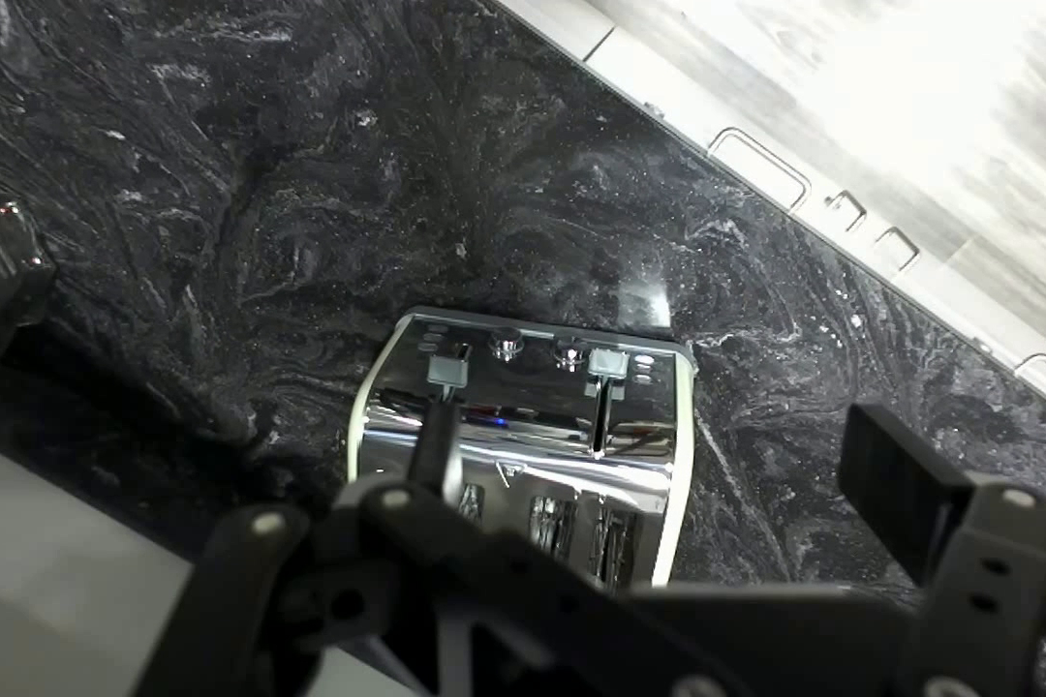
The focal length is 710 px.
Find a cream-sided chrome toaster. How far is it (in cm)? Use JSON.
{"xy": [529, 427], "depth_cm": 55.8}
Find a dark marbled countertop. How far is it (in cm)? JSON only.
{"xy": [278, 223], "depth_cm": 65.0}
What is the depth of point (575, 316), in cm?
64.3
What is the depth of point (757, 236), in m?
0.587
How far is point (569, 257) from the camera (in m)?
0.618
